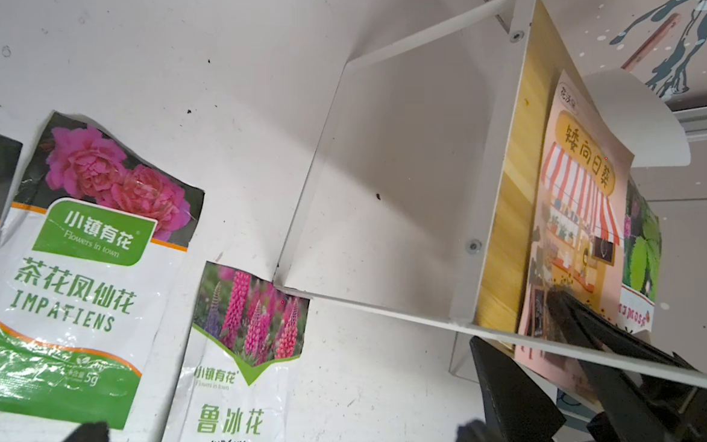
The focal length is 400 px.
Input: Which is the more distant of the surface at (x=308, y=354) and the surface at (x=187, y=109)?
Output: surface at (x=308, y=354)
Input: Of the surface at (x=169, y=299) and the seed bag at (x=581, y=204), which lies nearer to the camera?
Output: surface at (x=169, y=299)
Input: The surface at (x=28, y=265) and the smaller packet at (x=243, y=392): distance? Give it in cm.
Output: 16.4
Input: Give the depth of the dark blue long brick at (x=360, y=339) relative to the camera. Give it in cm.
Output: No dark blue long brick visible
